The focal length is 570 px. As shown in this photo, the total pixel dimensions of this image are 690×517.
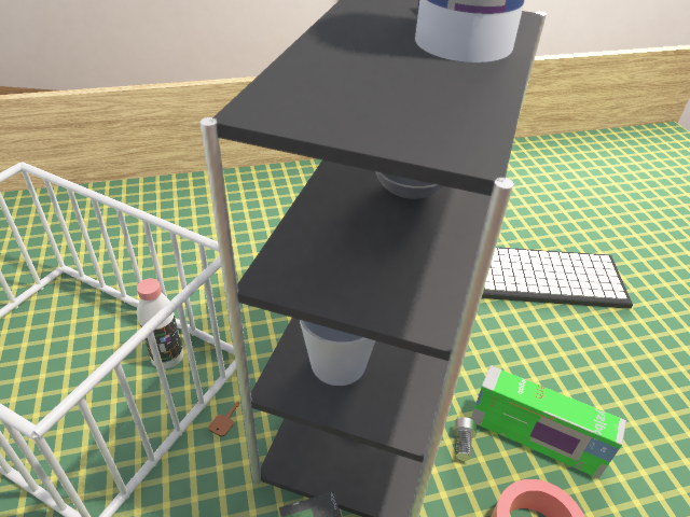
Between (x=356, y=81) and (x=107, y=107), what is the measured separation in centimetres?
82.7

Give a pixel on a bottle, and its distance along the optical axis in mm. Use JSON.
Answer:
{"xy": [163, 332], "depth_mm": 804}

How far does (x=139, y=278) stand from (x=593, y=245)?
2.759 ft

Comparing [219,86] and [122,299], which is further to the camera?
[219,86]

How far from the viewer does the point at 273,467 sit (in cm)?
73.2

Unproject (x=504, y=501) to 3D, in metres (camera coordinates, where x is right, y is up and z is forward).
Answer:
(0.189, -0.288, 0.673)

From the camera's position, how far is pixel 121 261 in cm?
102.7

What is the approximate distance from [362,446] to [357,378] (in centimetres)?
17.2

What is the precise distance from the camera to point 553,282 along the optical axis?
1.003 metres

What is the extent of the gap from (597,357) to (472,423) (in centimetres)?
27.3

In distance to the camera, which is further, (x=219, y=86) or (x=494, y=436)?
(x=219, y=86)

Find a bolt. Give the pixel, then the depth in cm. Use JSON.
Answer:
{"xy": [464, 436], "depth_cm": 76.2}

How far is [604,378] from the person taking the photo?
872 millimetres

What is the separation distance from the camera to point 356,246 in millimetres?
554

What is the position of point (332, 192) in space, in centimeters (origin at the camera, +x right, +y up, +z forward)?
(-1.4, 7.2, 61.9)

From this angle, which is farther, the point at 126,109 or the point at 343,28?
the point at 126,109

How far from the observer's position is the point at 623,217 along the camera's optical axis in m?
1.185

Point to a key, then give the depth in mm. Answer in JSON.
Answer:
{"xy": [223, 422], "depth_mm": 787}

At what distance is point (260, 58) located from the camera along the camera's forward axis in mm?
2765

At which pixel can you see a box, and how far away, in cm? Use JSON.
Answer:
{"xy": [549, 421], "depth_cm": 72.9}

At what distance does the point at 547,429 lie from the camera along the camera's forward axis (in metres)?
0.739
